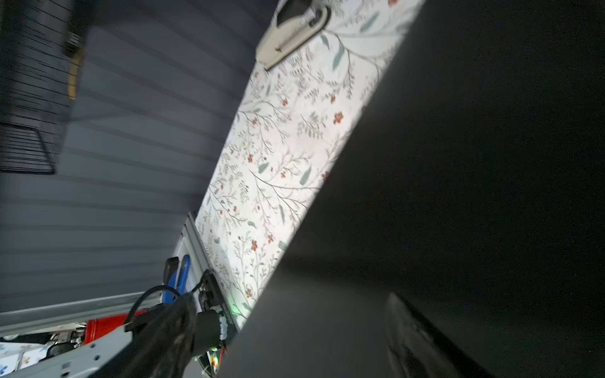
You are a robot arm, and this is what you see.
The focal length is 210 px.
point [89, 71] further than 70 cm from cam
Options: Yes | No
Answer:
No
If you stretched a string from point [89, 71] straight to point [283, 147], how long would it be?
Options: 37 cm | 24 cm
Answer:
37 cm
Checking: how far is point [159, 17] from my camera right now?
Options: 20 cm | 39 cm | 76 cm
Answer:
39 cm
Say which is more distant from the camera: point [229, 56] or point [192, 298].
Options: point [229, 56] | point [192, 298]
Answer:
point [229, 56]
